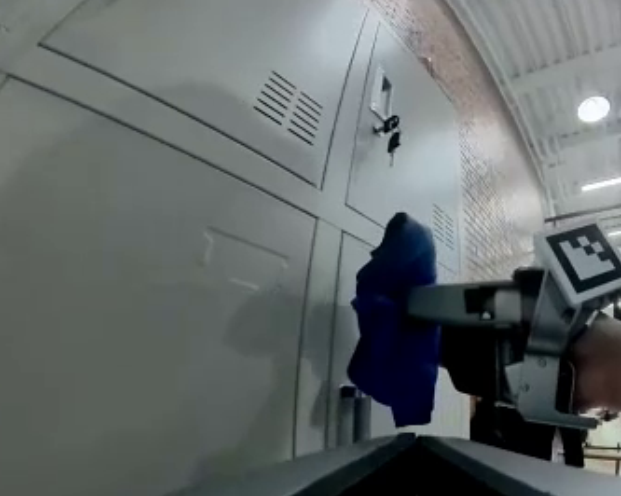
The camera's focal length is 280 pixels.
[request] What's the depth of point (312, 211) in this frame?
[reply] 10.5 inches
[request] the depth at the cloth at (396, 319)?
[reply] 8.2 inches
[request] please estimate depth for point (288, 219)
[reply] 9.8 inches
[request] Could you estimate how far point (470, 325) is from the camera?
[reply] 7.0 inches
